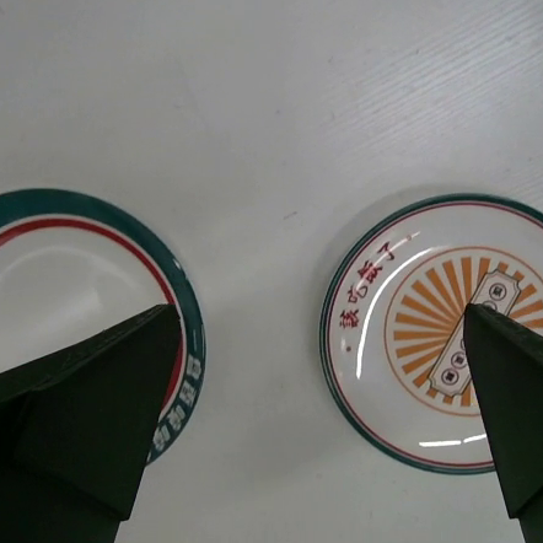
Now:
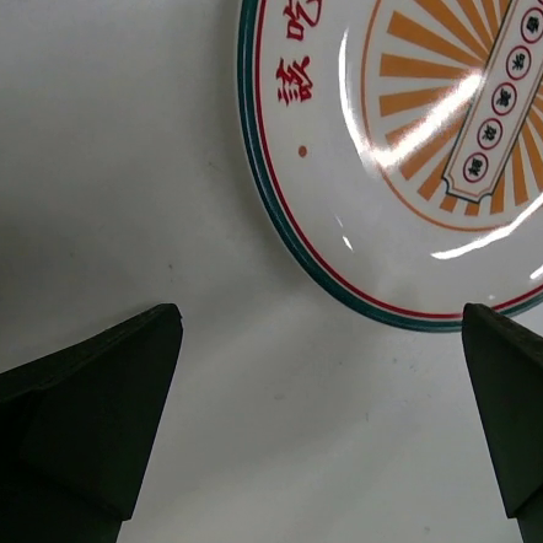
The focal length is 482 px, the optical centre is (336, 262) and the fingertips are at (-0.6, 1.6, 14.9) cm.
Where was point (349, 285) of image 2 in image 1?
[357, 417]
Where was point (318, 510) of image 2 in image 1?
out of view
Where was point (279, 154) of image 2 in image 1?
[335, 348]
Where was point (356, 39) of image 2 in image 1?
[384, 304]
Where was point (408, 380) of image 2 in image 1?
[401, 499]
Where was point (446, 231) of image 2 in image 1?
[430, 408]
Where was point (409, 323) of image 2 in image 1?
[402, 458]
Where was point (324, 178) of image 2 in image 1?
[358, 363]
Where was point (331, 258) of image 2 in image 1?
[352, 401]
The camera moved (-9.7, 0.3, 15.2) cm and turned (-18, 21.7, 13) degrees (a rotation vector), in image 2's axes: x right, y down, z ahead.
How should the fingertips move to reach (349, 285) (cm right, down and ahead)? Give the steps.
Match in image 1: (357, 417)
Lens distortion: small
Corrected for the turn = (357, 417) rotated by (18, -21.7, -13) degrees = (190, 276)
Parallax in x = 190 - 349 = -159 px
Pixels from centre = 190 - 336 = -146 px
Depth = (focal length * move right - pixels from centre * move ahead) / parallax = (482 * (-9.7) - (-146) * 15.2) / (-159) = (-4675.4 - (-2219.2)) / (-159) = -2456.2 / (-159) = 15.4 cm
Right of the camera = (x - centre x) * depth / focal length = (349 - 336) * 15.4 / 482 = 0.4 cm
Down from the camera = (y - centre y) * depth / focal length = (285 - 262) * 15.4 / 482 = 0.7 cm
From the fingertips = (right, down, depth) - fingertips = (0.4, 0.7, 15.4) - (-0.6, 1.6, 14.9) = (1.0, -0.9, 0.5) cm
Between the fingers? maybe
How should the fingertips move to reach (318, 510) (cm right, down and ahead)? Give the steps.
Match in image 1: out of view, so can't triangulate
Depth by eye: about 22.1 cm
Right of the camera = (x - centre x) * depth / focal length = (318 - 336) * 22.1 / 482 = -0.8 cm
Down from the camera = (y - centre y) * depth / focal length = (510 - 262) * 22.1 / 482 = 11.4 cm
From the fingertips = (right, down, depth) - fingertips = (-0.8, 11.4, 22.1) - (-0.6, 1.6, 14.9) = (-0.2, 9.8, 7.2) cm
Between the fingers? no
